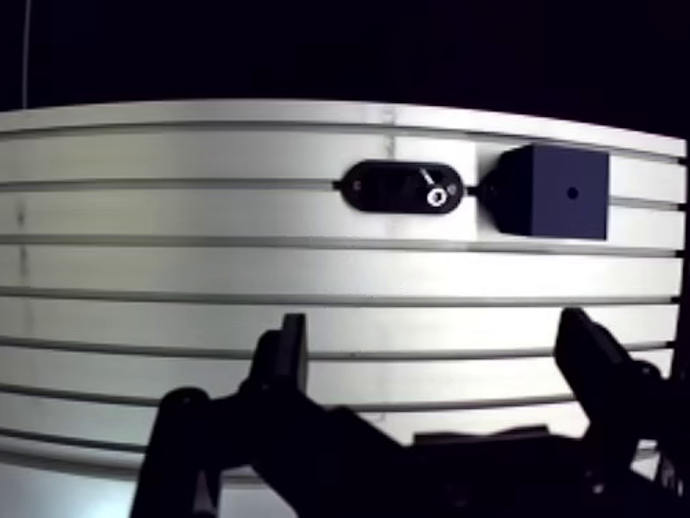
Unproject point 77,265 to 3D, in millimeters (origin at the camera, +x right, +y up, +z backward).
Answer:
(-245, -5, -441)

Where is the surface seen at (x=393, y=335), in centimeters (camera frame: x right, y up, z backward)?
(4.3, -6.8, -47.0)

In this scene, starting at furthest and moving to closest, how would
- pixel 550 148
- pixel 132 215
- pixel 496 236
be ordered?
pixel 496 236
pixel 132 215
pixel 550 148

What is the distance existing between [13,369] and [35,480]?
4.69 inches

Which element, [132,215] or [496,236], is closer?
[132,215]

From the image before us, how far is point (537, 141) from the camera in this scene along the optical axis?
469 millimetres

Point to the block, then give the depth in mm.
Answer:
(547, 193), 399 mm

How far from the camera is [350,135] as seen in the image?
45.1 centimetres

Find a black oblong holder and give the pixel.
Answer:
(387, 188)

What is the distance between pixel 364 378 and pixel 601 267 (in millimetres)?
257

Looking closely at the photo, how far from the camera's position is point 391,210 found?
0.448 meters

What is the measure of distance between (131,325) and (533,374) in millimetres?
383

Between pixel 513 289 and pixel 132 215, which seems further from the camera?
pixel 513 289

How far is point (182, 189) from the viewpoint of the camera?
0.444 meters

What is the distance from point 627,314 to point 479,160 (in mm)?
226

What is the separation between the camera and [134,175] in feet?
1.439

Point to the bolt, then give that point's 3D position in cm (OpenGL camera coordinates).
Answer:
(438,200), at (8.1, 5.0, -45.0)

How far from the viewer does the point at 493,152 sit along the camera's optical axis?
463 mm

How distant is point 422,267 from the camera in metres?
0.467

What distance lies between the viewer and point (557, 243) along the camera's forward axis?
18.81 inches
